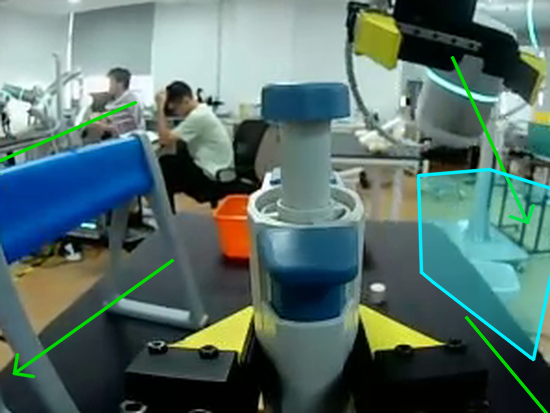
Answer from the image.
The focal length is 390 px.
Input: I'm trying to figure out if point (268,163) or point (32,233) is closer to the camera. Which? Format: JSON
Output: {"value": "point (32,233)"}
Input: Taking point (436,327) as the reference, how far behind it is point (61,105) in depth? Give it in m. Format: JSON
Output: {"value_m": 2.24}
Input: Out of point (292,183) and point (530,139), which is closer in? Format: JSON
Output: {"value": "point (292,183)"}
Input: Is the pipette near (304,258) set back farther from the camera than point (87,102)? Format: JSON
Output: {"value": false}
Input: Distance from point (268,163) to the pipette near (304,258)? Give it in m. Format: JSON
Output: {"value_m": 4.20}
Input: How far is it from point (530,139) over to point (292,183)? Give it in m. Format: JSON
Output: {"value_m": 3.05}
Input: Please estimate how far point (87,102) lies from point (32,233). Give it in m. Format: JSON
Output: {"value_m": 3.27}
